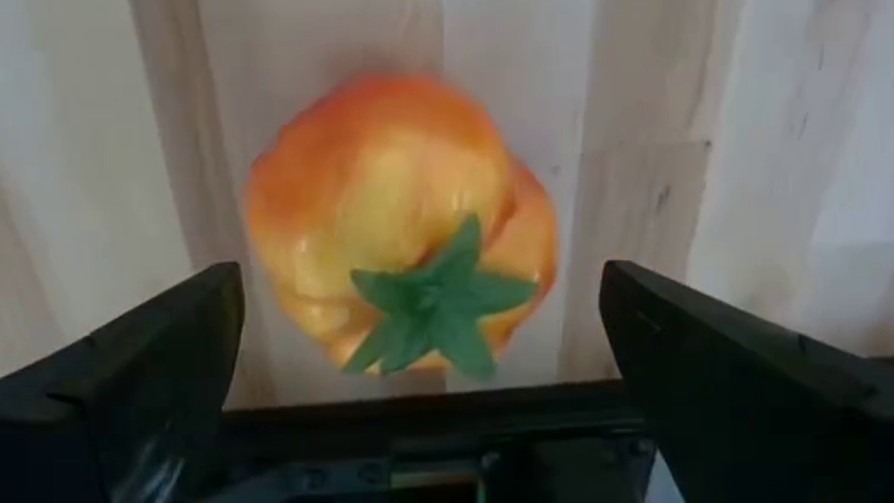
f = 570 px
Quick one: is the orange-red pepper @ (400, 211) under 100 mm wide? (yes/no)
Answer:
yes
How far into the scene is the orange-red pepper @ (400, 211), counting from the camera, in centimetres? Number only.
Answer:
12
